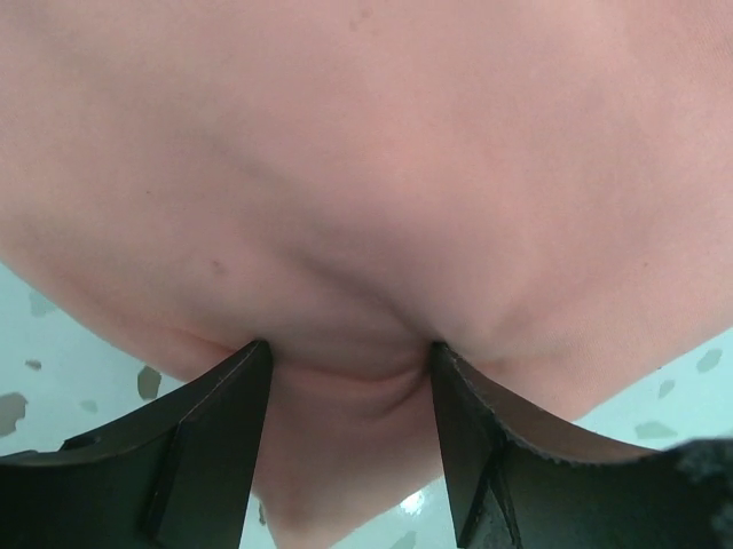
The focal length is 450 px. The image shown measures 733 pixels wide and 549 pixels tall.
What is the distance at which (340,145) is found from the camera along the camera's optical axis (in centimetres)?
13.6

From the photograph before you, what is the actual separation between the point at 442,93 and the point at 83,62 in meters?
0.107

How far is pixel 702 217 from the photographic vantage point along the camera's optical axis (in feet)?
0.486

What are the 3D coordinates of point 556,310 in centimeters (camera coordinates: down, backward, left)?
(1.1, -15.1, -6.2)

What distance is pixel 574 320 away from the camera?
15.1 centimetres

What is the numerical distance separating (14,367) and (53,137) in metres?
0.082

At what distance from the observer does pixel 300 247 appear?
14.2 centimetres

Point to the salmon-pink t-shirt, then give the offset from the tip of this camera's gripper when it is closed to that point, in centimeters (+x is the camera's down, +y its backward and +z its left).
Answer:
[367, 172], offset (-5.7, 1.1, -0.6)

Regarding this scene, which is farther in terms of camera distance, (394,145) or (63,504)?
(394,145)

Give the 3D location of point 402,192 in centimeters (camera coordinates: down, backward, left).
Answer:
(-2.7, -13.9, -0.9)

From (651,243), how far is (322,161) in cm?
11.2

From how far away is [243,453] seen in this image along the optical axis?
0.378ft

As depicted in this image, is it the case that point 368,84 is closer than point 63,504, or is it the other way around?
point 63,504

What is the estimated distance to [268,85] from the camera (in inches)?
5.23

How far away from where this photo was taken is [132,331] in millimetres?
148

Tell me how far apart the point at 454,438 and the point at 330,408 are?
0.193 feet

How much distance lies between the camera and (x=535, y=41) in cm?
13.6
